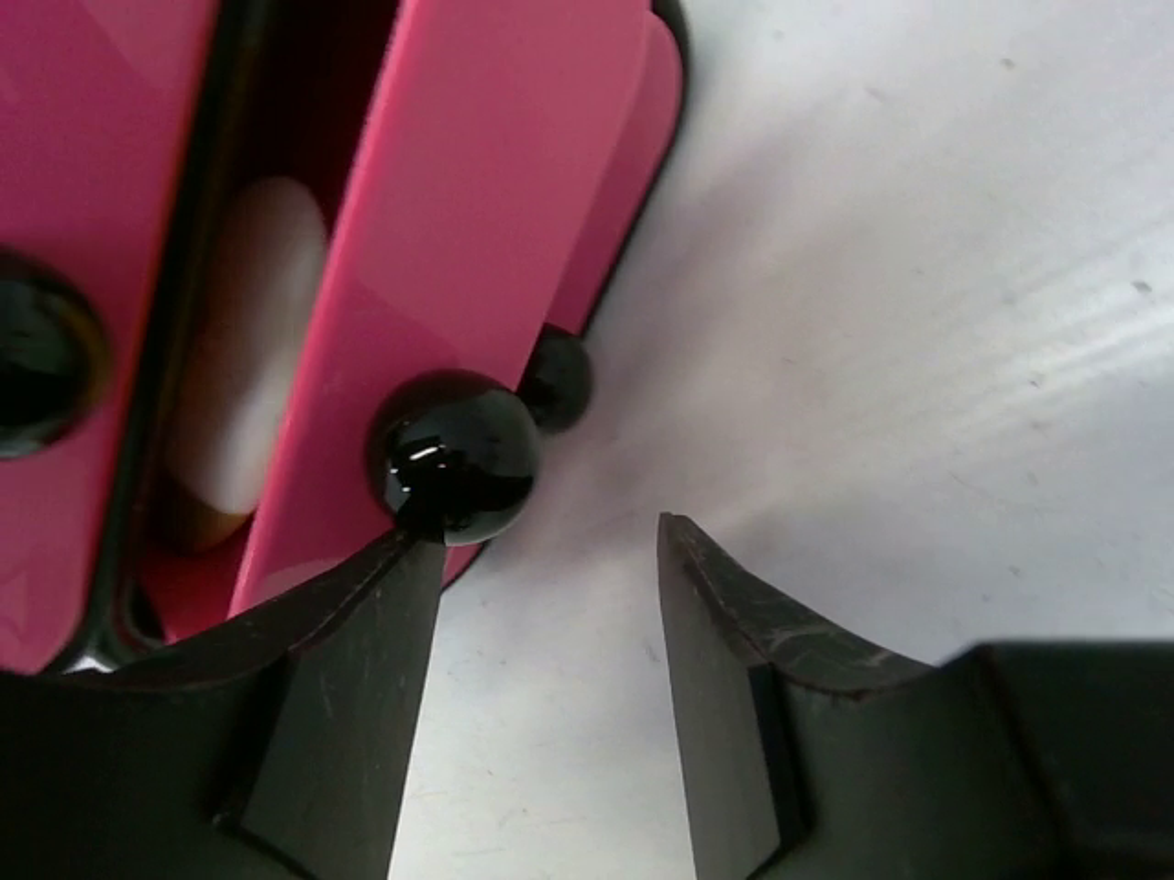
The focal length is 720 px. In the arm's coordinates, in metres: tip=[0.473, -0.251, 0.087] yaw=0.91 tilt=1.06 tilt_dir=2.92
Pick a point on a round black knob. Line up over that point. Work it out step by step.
Round black knob: pixel (454, 457)
Going straight down, the gripper lands at: (547, 527)
Gap right in the picture ≈ 0.003 m
Gap up in the picture ≈ 0.015 m
Picture right, in the arm's axes = (cos(yaw), sin(yaw)) = (cos(0.91), sin(0.91)) = (0.614, 0.790)
Picture up, in the arm's axes = (-sin(yaw), cos(yaw)) = (-0.790, 0.614)
Move = gap right * picture right + gap up * picture up = 0.003 * (0.614, 0.790) + 0.015 * (-0.790, 0.614) = (-0.010, 0.012) m
Goal = tip + move = (0.473, -0.251) + (-0.010, 0.012) = (0.463, -0.239) m
Length of the move = sqrt((-0.010)^2 + 0.012^2) = 0.016 m
Lined up already (within 0.02 m)? 0.016 < 0.02, so yes
